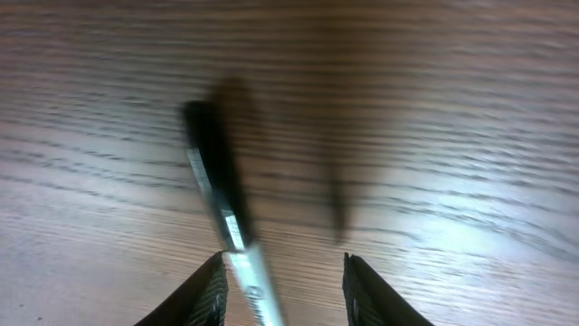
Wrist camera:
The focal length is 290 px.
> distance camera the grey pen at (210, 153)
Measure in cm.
roughly 9.4 cm
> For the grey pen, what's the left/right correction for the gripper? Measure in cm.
2.4 cm to the left
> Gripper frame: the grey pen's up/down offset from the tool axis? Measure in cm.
3.5 cm up
